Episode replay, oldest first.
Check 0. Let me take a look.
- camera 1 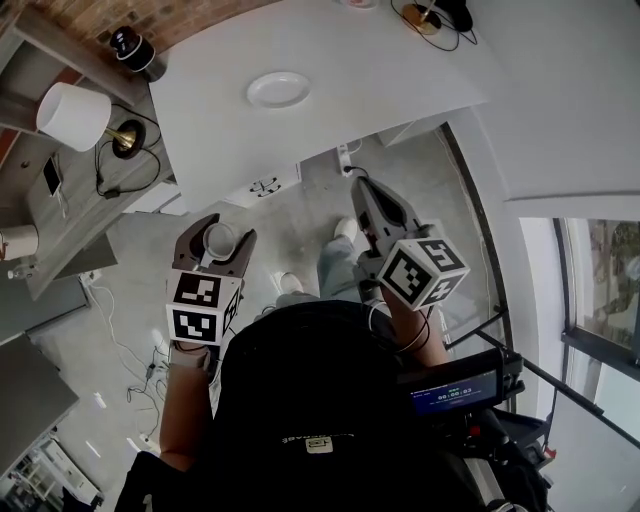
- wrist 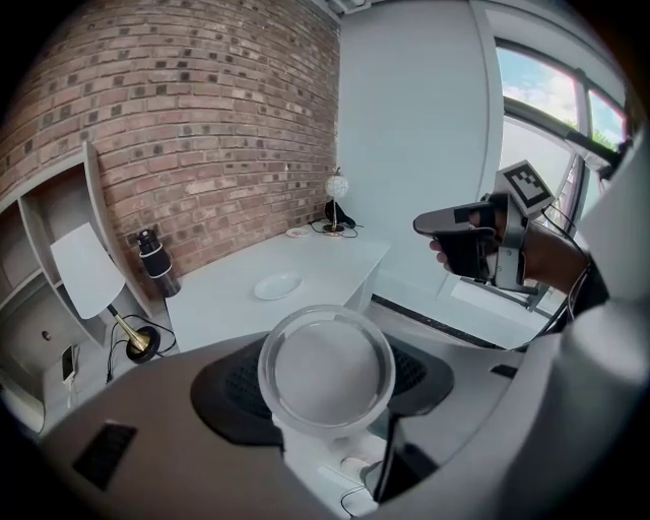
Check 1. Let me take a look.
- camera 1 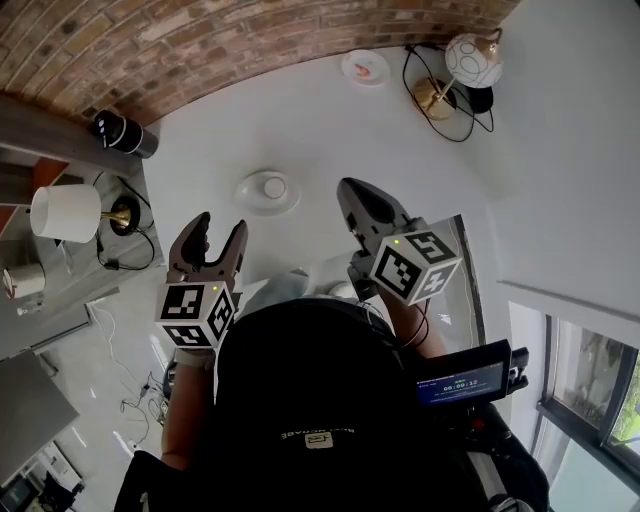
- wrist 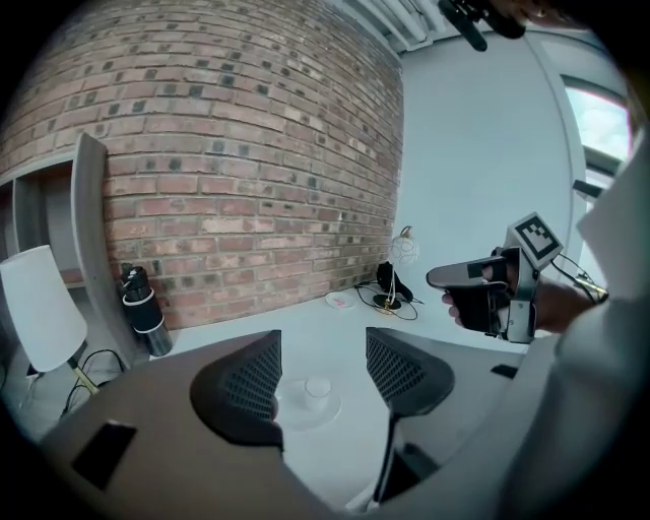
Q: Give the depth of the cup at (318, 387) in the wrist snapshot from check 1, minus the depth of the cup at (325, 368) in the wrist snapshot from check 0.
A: 22.1 cm.
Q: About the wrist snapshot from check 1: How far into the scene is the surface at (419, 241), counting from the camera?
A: 88.1 cm.
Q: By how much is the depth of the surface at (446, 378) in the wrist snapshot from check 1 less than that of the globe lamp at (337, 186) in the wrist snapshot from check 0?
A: 72.1 cm.
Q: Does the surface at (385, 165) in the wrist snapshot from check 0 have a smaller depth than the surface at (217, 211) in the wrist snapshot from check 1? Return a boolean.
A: False
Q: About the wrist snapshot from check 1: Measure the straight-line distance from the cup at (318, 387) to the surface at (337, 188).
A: 70.2 cm.
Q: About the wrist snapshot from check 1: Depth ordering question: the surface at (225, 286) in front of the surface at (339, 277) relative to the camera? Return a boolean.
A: True
